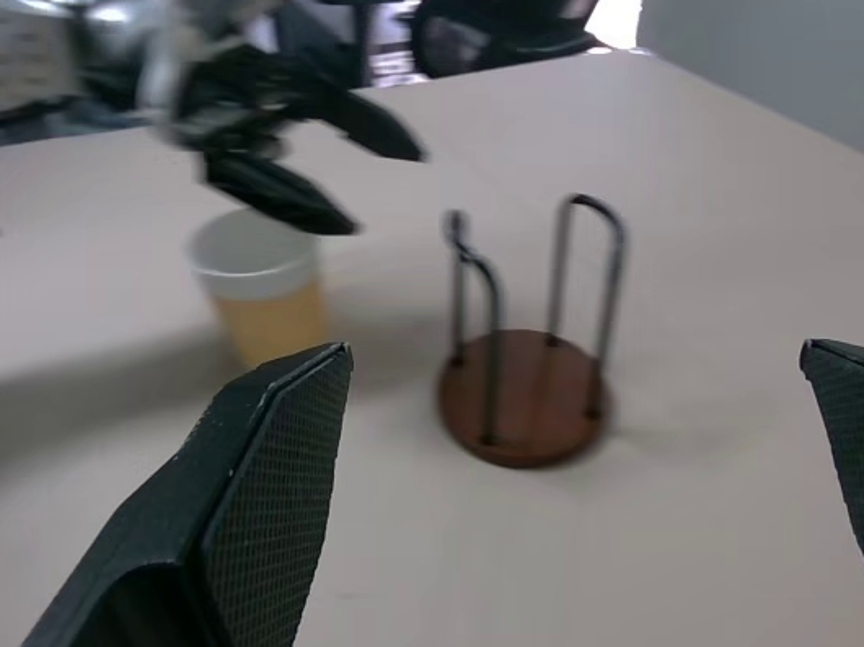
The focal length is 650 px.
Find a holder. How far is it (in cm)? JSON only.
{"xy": [525, 401], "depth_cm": 36.0}
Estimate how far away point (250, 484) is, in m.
0.07
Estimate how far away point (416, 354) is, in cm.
38.7
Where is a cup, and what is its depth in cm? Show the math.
Pixel: (273, 282)
Endpoints: (212, 300), (316, 264)
Size in the image = sqrt((316 - 212)^2 + (300 - 264)^2) = 110 px
Real size ≈ 5.8 cm
Depth = focal length * real size / size in the image = 650 * 5.8 / 110 = 34.3 cm
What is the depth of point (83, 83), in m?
0.31
